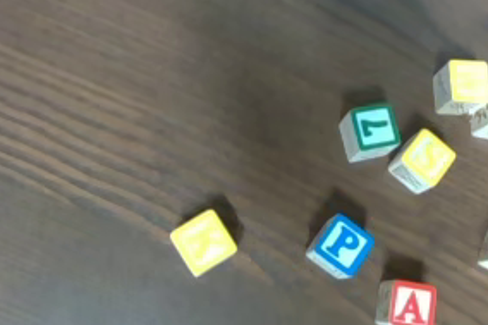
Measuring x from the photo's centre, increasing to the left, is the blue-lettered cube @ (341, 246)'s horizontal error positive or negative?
negative

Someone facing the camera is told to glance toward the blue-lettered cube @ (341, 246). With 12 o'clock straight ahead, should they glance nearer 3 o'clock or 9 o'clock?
9 o'clock

